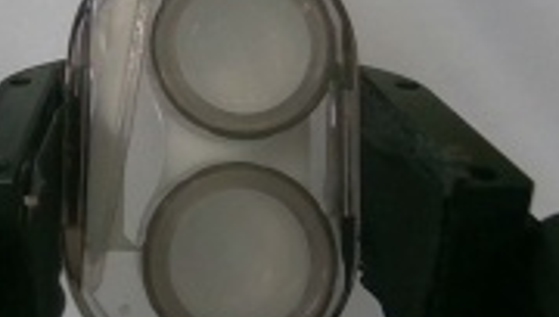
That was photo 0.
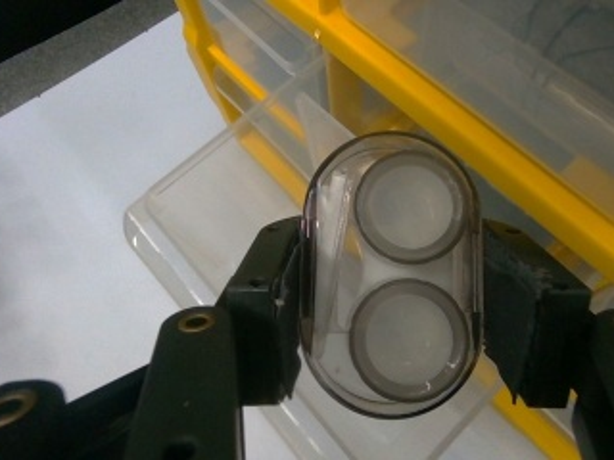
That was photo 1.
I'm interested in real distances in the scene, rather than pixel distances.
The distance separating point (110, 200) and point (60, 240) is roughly 51 millimetres.
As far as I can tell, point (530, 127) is 105 millimetres from the camera.
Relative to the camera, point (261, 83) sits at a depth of 246 millimetres.
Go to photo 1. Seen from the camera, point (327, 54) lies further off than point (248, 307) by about 81 millimetres.
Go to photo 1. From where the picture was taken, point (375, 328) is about 81 millimetres away.
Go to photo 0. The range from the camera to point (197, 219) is 81 millimetres.
